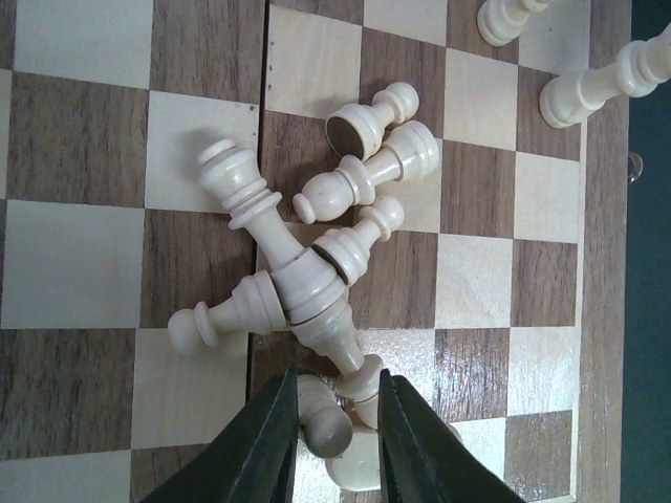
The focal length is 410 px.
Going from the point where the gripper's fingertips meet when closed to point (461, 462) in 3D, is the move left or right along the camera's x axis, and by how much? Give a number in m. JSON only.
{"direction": "right", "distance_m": 0.016}

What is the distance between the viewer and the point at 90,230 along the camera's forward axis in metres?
0.101

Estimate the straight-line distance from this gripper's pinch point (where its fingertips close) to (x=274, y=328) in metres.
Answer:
0.023

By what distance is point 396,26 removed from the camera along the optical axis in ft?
0.419

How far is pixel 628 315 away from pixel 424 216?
0.438ft

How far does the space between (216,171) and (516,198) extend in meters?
0.102

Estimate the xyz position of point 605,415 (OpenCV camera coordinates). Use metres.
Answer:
(0.102, 0.061, 0.155)

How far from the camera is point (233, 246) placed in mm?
111

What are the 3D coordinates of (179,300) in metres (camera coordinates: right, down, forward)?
(-0.041, 0.012, 0.107)

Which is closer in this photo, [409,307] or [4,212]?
[4,212]

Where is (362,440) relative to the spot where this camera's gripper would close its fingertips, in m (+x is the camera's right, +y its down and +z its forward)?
(0.006, 0.018, 0.016)

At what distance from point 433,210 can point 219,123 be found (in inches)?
2.73

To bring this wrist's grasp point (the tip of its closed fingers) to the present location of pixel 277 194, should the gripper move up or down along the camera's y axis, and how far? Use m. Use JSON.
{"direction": "up", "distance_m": 0.048}

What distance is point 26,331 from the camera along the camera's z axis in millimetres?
96

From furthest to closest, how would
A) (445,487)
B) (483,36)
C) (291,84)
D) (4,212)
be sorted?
(483,36), (291,84), (4,212), (445,487)

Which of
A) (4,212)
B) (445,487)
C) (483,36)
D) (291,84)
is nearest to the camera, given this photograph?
(445,487)

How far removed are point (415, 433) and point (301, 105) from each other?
0.092 meters

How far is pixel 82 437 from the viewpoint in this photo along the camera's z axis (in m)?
0.100

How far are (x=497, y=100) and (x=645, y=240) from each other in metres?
0.119

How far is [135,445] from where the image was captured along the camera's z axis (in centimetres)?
10.3

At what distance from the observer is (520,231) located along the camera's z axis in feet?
0.468

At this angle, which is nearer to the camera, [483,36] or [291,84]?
[291,84]

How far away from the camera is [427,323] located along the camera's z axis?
130mm

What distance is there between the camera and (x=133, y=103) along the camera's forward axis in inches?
4.09

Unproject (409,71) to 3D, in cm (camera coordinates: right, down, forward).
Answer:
(2.3, -5.8, 12.9)

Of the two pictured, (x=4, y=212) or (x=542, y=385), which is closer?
(x=4, y=212)
